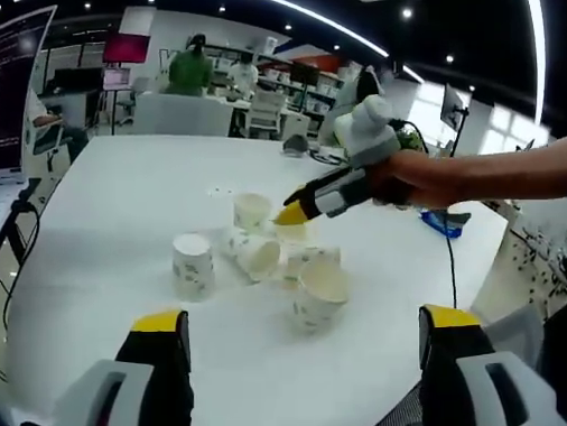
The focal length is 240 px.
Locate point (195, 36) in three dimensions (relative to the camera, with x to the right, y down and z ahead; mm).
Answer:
(-861, -1607, 1631)

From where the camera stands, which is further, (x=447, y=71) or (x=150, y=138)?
(x=447, y=71)

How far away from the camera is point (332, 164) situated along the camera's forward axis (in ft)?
3.767

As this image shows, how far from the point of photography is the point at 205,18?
10.174 feet

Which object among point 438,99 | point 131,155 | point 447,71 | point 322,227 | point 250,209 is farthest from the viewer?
point 438,99

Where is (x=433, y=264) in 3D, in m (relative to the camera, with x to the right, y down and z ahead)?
(0.398, 0.143, 0.535)

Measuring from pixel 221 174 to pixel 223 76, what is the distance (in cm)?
386.0

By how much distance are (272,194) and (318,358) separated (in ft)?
1.604

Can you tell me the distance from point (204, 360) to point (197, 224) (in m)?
0.295

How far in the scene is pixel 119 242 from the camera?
0.365 m

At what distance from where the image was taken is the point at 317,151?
1.257 meters

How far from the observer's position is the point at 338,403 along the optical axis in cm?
21.8

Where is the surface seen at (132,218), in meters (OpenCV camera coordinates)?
(-0.325, 0.014, 0.435)

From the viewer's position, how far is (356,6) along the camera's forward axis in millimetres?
2607

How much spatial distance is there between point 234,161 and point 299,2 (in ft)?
12.488

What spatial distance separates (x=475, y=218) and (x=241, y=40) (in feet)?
15.524

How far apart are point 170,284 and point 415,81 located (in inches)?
239.02

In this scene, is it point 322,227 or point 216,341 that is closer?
point 216,341

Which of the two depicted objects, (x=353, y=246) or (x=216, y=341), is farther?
(x=353, y=246)

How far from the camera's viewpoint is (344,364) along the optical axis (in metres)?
0.271

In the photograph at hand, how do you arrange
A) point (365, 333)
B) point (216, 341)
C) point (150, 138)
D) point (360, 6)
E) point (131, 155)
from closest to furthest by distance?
point (216, 341)
point (365, 333)
point (131, 155)
point (150, 138)
point (360, 6)

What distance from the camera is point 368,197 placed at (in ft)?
0.963

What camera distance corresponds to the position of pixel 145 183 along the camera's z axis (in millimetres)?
571
